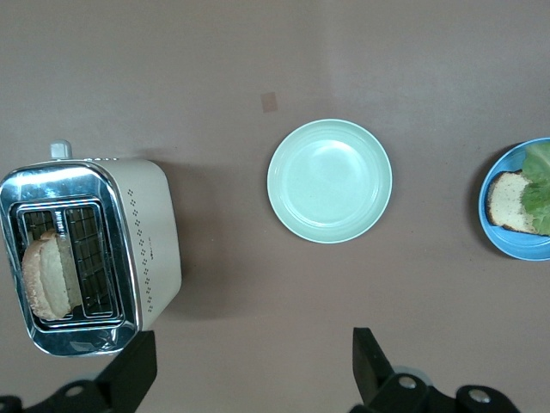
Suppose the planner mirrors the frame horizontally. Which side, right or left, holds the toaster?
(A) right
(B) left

A

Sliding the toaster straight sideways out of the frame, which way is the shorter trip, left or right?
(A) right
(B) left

B

